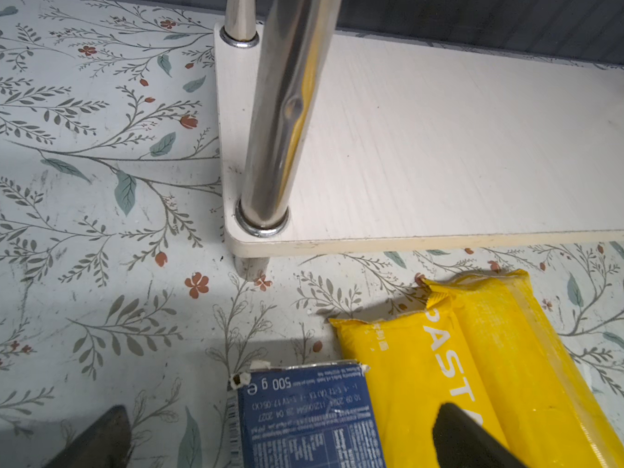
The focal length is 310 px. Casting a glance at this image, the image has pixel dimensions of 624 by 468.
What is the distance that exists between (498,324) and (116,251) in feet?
0.862

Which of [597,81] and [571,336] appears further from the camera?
[597,81]

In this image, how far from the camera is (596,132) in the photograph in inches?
12.14

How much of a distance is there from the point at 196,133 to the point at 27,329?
184mm

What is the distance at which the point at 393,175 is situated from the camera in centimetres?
21.4

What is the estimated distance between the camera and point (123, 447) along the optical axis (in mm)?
85

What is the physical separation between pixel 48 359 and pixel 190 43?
0.312 m

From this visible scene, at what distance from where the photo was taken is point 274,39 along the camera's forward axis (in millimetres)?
95

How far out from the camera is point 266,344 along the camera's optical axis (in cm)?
19.9

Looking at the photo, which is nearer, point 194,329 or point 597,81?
point 194,329

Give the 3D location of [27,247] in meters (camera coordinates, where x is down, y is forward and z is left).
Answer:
(0.008, 0.184, 0.186)

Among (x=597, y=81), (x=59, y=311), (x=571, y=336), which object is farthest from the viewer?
(x=597, y=81)

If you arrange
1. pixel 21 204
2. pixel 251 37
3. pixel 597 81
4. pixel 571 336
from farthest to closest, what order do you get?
pixel 597 81
pixel 571 336
pixel 251 37
pixel 21 204

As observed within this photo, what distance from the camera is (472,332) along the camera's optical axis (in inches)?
8.50

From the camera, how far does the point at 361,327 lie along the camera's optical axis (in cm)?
20.0

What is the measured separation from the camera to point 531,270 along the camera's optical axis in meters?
0.299

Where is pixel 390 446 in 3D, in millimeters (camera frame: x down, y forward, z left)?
(106, 167, -41)

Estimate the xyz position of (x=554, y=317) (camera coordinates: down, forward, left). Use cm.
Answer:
(6.6, 27.9, -20.0)

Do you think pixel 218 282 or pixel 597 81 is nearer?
pixel 218 282

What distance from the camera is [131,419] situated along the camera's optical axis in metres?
0.159

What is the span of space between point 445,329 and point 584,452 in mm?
93

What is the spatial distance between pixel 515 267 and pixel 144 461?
0.315 metres

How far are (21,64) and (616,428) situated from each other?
54.8 cm
